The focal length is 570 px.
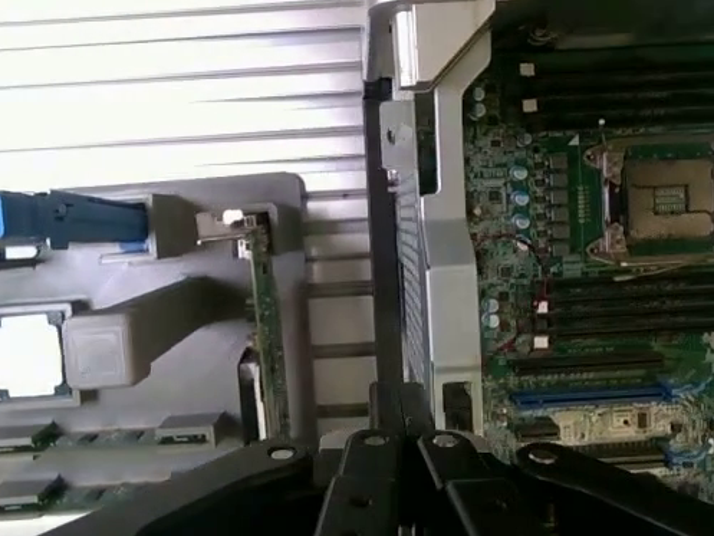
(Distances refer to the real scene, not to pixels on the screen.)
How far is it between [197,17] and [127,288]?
17.6 cm

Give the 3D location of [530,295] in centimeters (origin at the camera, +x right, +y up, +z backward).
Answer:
(10.4, -1.6, -33.9)

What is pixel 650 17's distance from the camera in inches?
11.17

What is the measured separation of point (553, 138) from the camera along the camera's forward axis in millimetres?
333

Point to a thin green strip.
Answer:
[266, 312]

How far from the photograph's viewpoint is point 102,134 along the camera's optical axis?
35.7 cm

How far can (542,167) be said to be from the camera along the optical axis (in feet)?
1.09

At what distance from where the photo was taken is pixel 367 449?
0.11 metres

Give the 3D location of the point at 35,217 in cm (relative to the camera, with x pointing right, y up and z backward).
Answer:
(-11.9, 1.9, -20.6)

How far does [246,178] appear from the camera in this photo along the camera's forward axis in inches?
13.83

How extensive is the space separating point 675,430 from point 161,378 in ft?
1.05

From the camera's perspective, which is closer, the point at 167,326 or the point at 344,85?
the point at 167,326

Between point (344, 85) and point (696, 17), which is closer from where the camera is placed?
point (696, 17)

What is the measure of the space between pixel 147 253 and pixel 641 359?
298 millimetres

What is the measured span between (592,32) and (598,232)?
113 mm

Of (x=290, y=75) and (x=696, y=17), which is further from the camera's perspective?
(x=290, y=75)

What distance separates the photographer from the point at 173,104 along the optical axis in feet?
1.16

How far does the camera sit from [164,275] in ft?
1.17
